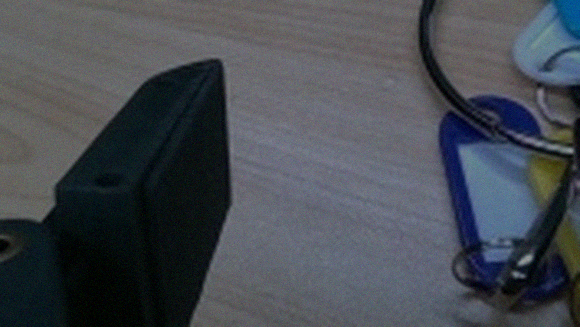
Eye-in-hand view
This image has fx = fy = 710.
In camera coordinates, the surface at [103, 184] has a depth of 7.5 cm.
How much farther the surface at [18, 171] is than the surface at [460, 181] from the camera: 3.1 cm.
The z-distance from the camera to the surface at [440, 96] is 16.0 cm.
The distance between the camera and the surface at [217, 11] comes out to 19.1 cm.
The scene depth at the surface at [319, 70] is 17.1 cm.
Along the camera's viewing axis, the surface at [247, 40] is 18.2 cm out.
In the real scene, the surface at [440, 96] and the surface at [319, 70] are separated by 3.0 cm, point to point.
